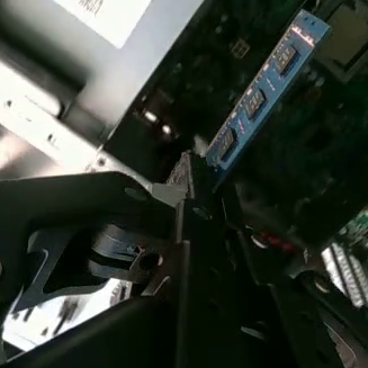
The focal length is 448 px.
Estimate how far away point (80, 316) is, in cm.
50.4
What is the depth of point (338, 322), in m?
0.11
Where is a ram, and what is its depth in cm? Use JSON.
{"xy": [265, 88], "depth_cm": 15.0}
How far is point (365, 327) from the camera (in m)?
0.11
